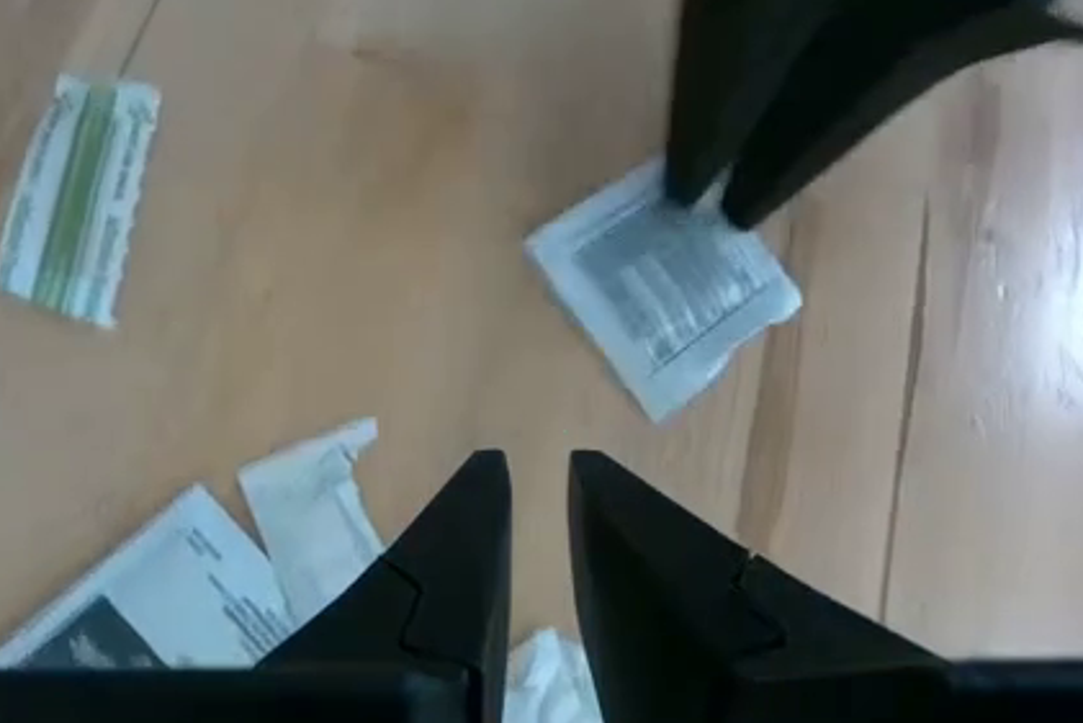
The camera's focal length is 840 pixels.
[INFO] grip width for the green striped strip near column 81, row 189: 2.3 centimetres
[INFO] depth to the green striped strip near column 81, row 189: 17.4 centimetres
